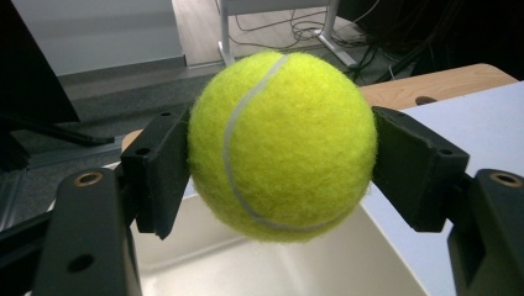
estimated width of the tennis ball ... 6.9 centimeters
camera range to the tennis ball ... 8.4 centimeters
